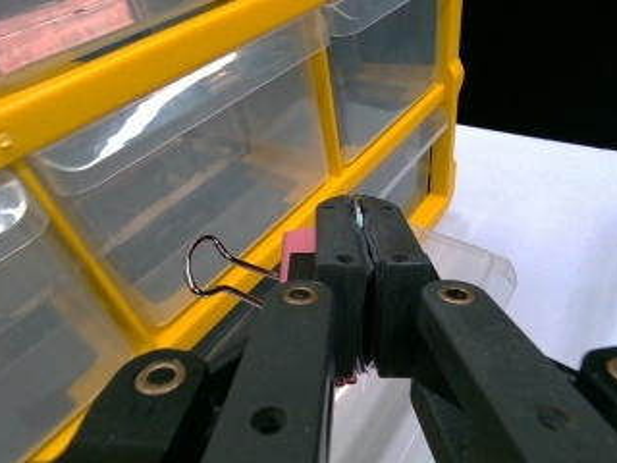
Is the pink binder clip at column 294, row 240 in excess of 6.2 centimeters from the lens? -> Yes
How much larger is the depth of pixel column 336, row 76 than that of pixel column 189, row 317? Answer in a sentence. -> From the camera, pixel column 336, row 76 is more distant than pixel column 189, row 317 by 2.7 centimeters.
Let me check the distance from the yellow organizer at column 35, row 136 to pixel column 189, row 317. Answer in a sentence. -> The distance from the yellow organizer at column 35, row 136 to pixel column 189, row 317 is 8.8 centimeters.
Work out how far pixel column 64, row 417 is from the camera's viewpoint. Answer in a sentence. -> From the viewpoint of this photo, pixel column 64, row 417 is 14.0 centimeters away.
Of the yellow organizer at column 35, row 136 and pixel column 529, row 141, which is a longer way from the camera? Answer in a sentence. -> As for the yellow organizer at column 35, row 136 and pixel column 529, row 141, the farther away is pixel column 529, row 141.
